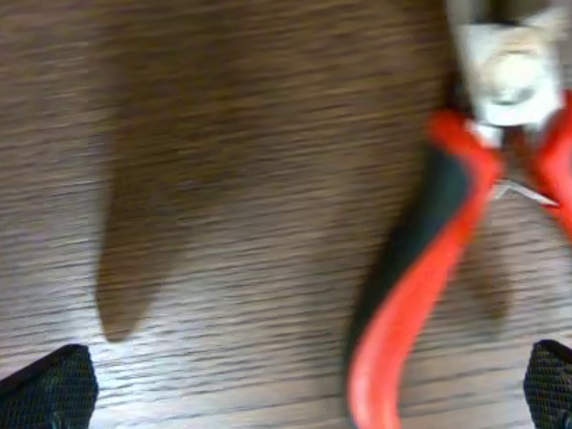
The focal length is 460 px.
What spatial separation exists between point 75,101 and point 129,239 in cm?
2.8

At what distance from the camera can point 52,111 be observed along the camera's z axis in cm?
8.4

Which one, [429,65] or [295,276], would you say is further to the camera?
[295,276]

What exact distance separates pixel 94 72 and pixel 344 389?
0.087 meters

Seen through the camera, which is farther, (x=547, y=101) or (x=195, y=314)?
(x=195, y=314)

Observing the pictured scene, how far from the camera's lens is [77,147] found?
0.086 meters

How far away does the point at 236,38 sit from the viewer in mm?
76

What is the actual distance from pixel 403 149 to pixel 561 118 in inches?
1.04

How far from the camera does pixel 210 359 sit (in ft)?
0.355

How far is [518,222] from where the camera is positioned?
0.288 feet

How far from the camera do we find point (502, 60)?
6.6 cm

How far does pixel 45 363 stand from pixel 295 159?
0.059 metres

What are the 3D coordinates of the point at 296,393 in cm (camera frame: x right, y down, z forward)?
(0.3, 4.4, 11.2)

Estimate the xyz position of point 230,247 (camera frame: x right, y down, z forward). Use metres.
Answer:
(-0.011, 0.007, 0.094)

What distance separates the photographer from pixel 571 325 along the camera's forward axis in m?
0.099

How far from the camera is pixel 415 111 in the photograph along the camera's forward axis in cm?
8.0

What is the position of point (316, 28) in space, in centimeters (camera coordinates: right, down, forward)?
(0.5, -3.1, 7.5)

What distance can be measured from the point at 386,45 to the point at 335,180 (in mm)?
26

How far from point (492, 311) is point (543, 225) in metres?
0.023

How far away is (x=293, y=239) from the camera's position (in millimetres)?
93

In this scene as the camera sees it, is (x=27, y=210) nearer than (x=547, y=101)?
No
